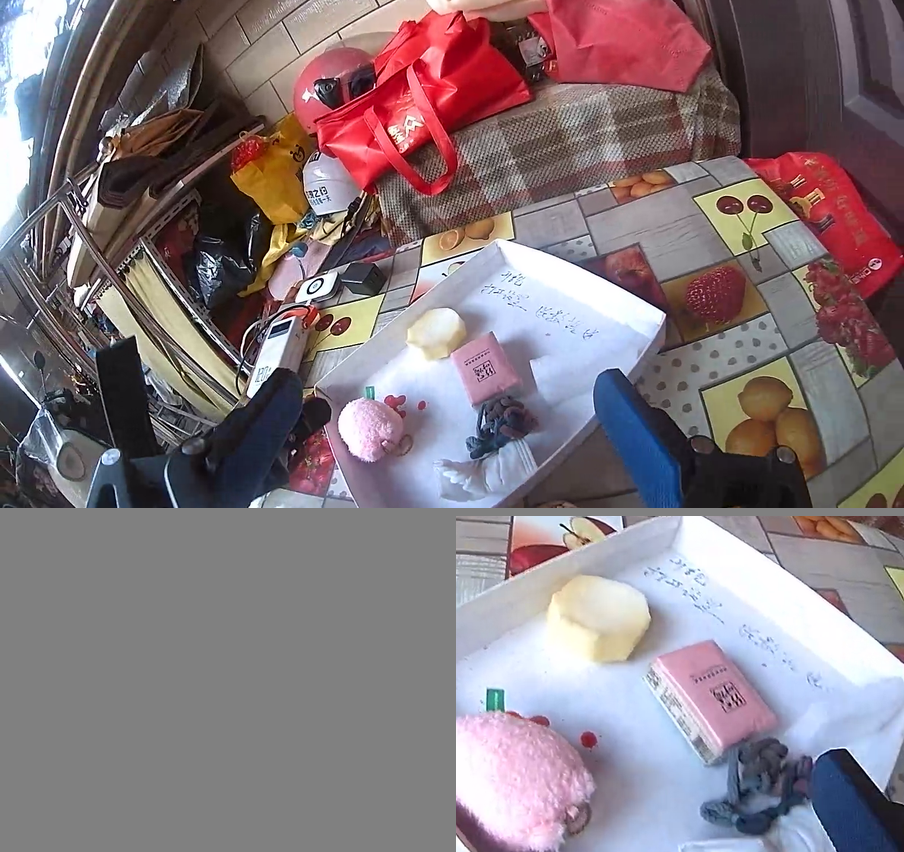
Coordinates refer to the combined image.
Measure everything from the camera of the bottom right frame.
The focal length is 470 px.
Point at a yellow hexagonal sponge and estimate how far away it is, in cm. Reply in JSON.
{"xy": [597, 627], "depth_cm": 29.1}
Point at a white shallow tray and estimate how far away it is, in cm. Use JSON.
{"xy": [803, 636], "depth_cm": 36.2}
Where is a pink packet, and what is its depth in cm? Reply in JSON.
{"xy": [709, 711], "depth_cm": 25.9}
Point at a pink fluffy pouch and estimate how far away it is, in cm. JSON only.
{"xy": [513, 783], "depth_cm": 19.3}
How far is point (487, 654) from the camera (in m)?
0.29
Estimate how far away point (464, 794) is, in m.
0.19
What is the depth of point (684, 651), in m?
0.29
